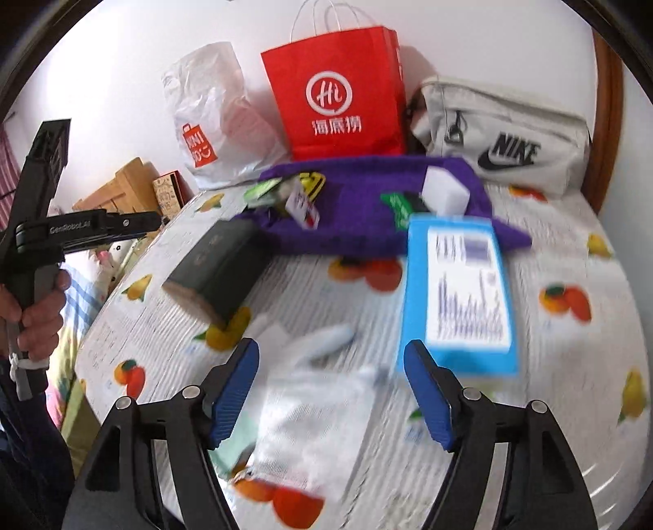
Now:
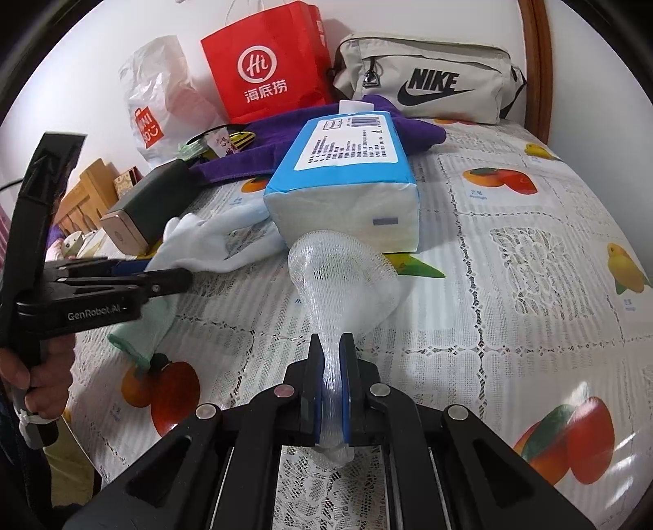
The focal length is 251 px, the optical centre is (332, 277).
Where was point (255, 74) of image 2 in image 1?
[326, 105]
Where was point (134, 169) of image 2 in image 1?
[175, 173]
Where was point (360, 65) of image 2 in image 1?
[443, 114]
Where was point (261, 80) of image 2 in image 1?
[333, 112]
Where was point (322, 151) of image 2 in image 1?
[448, 309]
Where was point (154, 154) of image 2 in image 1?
[204, 173]
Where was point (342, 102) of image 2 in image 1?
[429, 172]
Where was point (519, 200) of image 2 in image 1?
[577, 333]
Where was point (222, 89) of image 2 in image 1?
[285, 114]
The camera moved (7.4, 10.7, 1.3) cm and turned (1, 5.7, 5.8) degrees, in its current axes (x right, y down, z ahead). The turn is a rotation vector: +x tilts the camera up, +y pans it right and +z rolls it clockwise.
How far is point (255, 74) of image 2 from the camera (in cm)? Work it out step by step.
Same point in image 1: (326, 105)
Lens distortion: too large to triangulate
Depth by eye ≈ 35.9 cm
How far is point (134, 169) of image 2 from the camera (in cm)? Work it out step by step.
Same point in image 1: (175, 173)
Lens distortion: too large to triangulate
Depth by eye ≈ 66.9 cm
